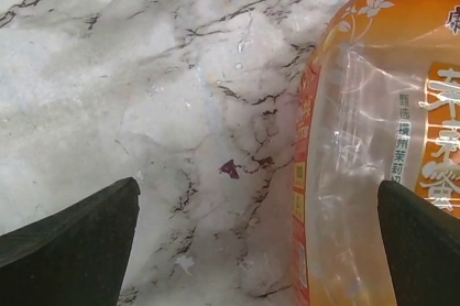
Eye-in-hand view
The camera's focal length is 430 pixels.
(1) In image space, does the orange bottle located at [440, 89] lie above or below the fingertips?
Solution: Above.
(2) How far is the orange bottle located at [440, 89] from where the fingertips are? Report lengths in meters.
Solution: 0.072 m.
